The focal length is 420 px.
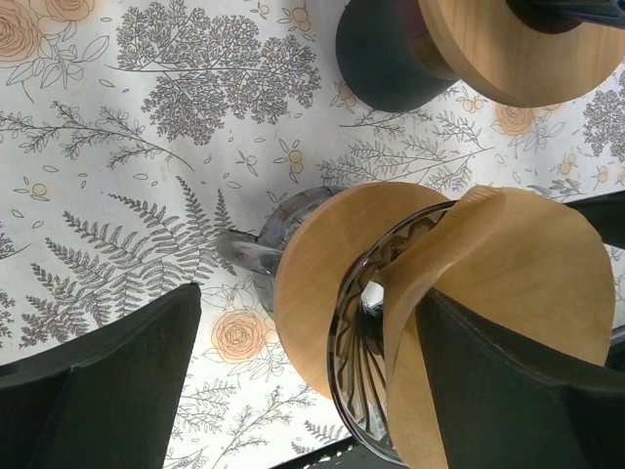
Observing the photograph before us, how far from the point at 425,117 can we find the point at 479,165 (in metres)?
0.064

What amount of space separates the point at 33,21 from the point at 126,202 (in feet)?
0.374

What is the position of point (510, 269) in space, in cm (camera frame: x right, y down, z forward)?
(7.1, 1.2, 14.9)

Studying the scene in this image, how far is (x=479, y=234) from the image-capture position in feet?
0.448

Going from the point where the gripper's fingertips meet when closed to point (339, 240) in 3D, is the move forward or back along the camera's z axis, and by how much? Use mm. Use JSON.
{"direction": "forward", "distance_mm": 53}

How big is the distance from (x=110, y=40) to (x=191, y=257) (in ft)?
0.470

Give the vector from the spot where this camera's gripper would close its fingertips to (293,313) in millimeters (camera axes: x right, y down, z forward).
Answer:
(-8, 17, 50)

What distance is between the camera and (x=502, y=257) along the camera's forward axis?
147mm

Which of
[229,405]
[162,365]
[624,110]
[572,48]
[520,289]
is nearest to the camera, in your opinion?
[162,365]

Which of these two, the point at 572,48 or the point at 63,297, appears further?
the point at 63,297

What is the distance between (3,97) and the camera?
0.243 m

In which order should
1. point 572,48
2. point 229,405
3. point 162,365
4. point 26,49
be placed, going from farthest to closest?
point 229,405 > point 26,49 > point 572,48 > point 162,365

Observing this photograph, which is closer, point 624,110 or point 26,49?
point 26,49

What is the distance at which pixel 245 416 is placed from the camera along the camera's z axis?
0.313 m

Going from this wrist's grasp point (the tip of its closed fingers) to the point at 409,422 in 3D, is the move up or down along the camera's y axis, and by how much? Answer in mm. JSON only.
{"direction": "down", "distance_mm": 45}

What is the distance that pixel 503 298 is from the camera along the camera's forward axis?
152mm

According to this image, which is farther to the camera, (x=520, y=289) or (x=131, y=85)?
(x=131, y=85)

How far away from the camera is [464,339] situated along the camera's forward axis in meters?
0.101

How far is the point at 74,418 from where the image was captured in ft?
0.235

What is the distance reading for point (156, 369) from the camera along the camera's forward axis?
109 mm

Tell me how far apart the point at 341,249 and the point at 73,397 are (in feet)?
0.472

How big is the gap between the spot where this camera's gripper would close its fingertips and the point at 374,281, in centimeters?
2.7

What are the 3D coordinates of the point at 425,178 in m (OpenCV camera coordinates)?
(0.089, -0.044, 0.333)

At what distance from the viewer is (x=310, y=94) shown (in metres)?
0.297

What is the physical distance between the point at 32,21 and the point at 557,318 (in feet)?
1.016

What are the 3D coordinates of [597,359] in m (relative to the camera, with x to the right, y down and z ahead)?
(0.108, 0.047, 0.157)

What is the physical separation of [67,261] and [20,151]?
0.070 meters
